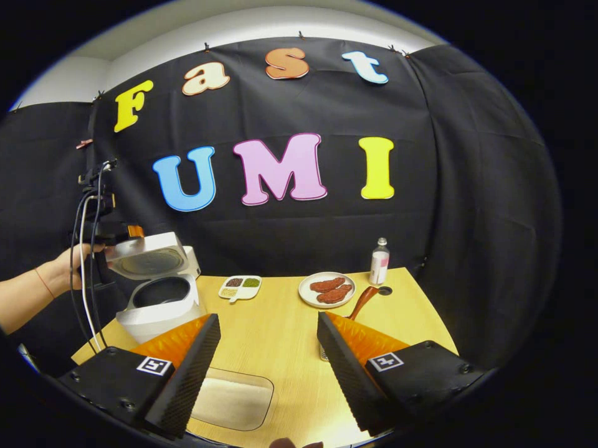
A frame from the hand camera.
Q: In this image, is the surface at (338, 296) over 90 centimeters away from the camera?
A: no
Q: What's the distance to the surface at (328, 111) from the camera position? Measure in centimetres.
A: I'd say 72.8 centimeters.
Q: Looking at this photo, what's the depth of the yellow table seen at (277, 324)? Measure in centimetres.
A: The yellow table seen at (277, 324) sits about 53.5 centimeters away.
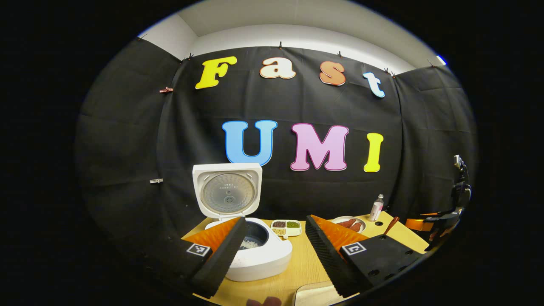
Q: In this image, is the dark inner pot seen at (252, 240) over 20 centimeters away from the camera?
A: yes
Q: What's the distance to the white rice cooker seen at (259, 255) from the camera position? Measure in centimetres.
A: I'd say 25.8 centimeters.
Q: Looking at this photo, what's the depth of the surface at (366, 95)? Measure in centimetres.
A: The surface at (366, 95) sits about 70.4 centimeters away.
